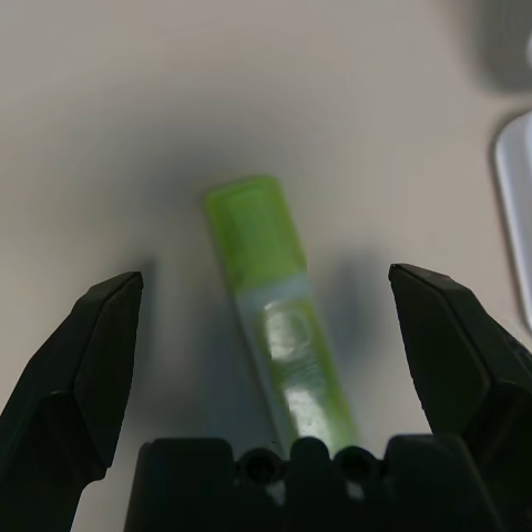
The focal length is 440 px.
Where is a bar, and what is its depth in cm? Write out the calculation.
Pixel: (269, 300)
Edges: (243, 330), (313, 307)
Size in pixels = sqrt((313 - 243)^2 + (330 - 307)^2) = 74 px
Physical size: about 2.4 cm
Depth = focal length * physical size / size in pixels = 440 * 2.4 / 74 = 14.3 cm
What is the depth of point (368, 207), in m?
0.15
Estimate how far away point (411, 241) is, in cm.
15.2
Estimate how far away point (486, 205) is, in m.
0.15
